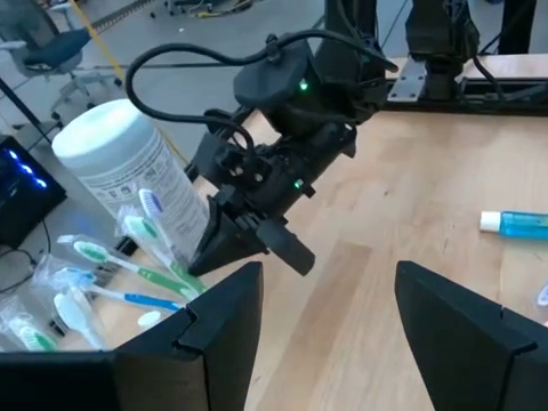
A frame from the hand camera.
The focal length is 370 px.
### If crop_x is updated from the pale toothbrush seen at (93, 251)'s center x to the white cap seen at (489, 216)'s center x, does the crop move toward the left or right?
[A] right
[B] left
A

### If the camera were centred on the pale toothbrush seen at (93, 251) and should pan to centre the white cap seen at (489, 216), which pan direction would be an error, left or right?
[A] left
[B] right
A

